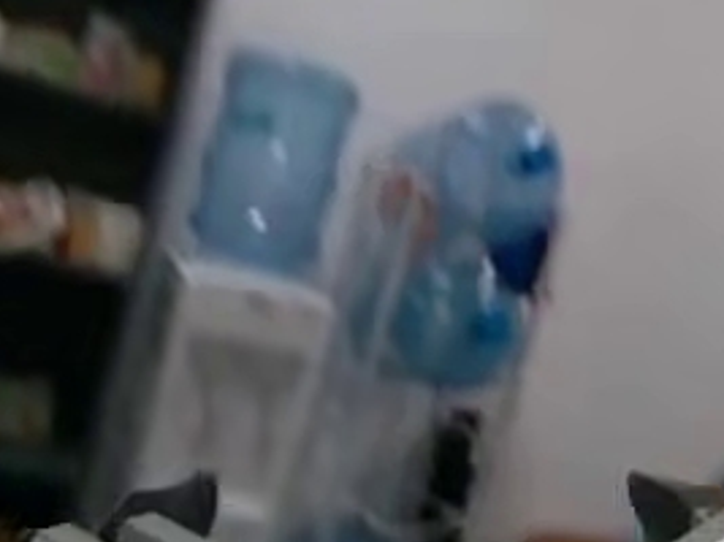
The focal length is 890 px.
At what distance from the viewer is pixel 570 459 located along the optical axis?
7.852 feet

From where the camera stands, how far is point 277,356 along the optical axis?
1.664 metres

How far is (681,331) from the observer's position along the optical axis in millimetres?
2445

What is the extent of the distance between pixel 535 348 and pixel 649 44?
824 millimetres

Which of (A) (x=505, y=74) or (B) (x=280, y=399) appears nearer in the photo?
(B) (x=280, y=399)

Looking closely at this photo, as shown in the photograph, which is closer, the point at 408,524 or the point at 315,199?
the point at 315,199

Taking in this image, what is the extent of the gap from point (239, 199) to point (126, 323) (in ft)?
1.023

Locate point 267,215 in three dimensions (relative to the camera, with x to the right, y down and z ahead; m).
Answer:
(-0.180, -0.105, 1.707)

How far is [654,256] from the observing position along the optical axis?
7.765ft

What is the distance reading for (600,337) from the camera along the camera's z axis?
2358mm

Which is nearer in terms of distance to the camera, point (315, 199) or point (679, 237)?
point (315, 199)

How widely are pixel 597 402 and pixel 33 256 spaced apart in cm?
151.7

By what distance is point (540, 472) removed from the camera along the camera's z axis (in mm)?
2371

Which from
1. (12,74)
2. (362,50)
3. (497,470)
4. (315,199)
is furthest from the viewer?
(497,470)

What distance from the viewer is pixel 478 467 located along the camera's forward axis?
1.962 metres

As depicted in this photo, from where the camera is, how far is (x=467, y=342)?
1681 mm

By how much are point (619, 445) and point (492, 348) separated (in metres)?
0.957

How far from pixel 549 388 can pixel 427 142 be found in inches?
33.65

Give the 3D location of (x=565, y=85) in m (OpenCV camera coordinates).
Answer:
(0.502, -0.456, 2.184)

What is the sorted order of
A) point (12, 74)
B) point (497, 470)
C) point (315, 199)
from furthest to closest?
point (497, 470)
point (315, 199)
point (12, 74)

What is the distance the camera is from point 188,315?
1582mm

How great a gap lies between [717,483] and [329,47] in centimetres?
169.4

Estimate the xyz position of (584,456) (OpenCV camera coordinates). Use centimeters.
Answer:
(60.7, 50.6, 241.1)
